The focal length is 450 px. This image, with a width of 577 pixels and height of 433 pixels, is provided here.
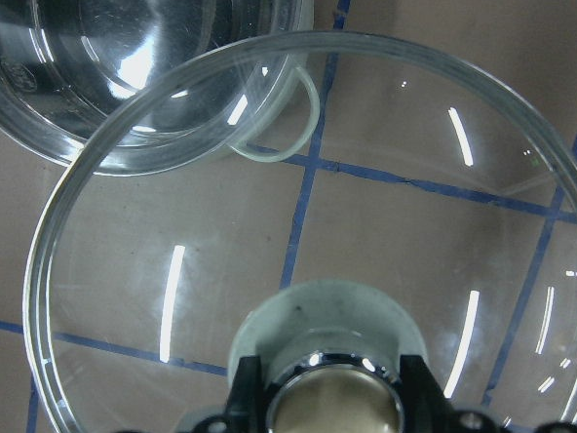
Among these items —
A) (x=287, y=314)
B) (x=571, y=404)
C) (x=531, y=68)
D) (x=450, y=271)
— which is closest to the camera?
(x=287, y=314)

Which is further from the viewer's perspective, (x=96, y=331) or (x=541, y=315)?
(x=96, y=331)

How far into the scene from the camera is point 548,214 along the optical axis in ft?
1.41

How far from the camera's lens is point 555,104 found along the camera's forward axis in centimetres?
40.7

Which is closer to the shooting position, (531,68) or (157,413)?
(531,68)

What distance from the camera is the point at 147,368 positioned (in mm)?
492

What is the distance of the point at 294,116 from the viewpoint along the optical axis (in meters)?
0.42

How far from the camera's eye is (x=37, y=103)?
1.083 feet

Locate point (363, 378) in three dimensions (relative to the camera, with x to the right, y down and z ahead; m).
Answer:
(0.022, 0.048, 0.133)

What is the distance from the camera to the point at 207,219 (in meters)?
0.45

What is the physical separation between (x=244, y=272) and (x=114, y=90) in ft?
0.68

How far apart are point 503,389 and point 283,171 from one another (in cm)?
32.7

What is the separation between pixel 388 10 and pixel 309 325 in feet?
1.11

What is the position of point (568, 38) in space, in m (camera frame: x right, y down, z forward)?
(0.247, -0.157, 0.393)

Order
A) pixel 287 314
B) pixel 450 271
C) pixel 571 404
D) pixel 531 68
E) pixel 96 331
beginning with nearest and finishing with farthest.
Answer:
pixel 287 314, pixel 571 404, pixel 531 68, pixel 450 271, pixel 96 331

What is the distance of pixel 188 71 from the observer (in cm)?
17.8

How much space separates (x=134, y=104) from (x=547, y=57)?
1.236 feet

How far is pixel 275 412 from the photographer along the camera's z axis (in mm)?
133

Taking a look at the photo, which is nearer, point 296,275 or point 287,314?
point 287,314

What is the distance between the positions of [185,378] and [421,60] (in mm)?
427

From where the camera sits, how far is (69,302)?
1.575ft

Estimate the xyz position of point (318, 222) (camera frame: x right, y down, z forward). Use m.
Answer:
(0.029, 0.006, 0.445)

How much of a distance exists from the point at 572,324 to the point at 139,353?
0.45 meters
